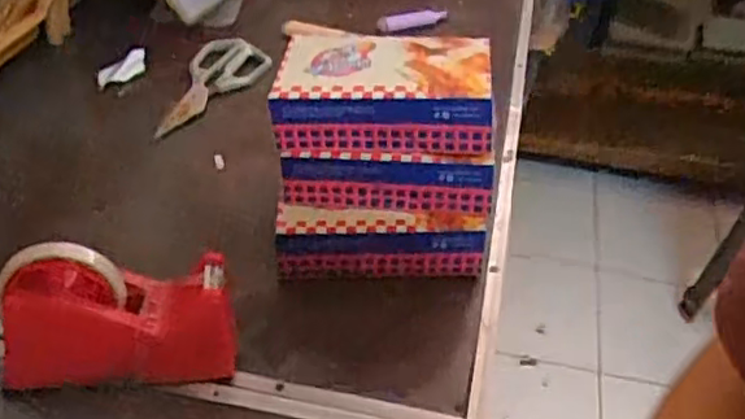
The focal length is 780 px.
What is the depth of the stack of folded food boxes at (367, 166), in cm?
67.9
